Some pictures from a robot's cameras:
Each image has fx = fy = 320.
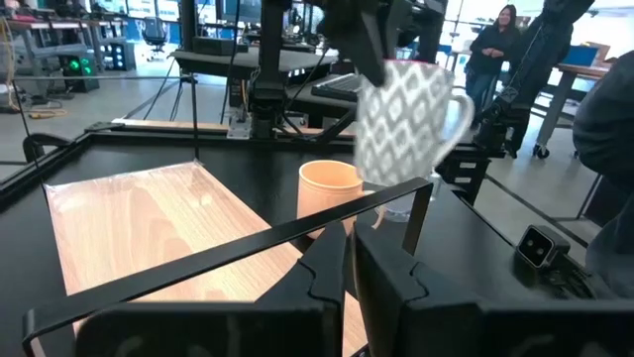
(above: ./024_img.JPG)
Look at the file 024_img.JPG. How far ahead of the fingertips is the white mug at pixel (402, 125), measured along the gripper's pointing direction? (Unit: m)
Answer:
0.172
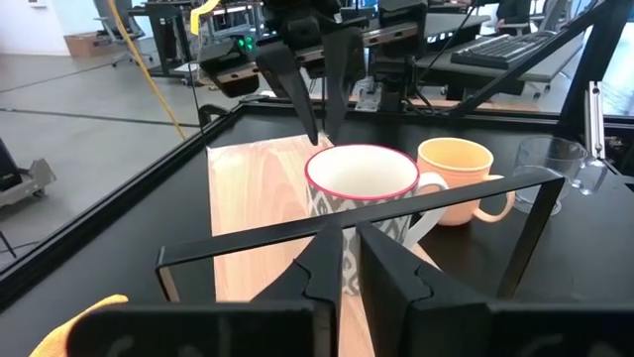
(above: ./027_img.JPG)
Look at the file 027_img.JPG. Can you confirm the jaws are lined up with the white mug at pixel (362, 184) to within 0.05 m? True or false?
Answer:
true
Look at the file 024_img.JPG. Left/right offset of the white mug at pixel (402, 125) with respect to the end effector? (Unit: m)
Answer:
right 0.059
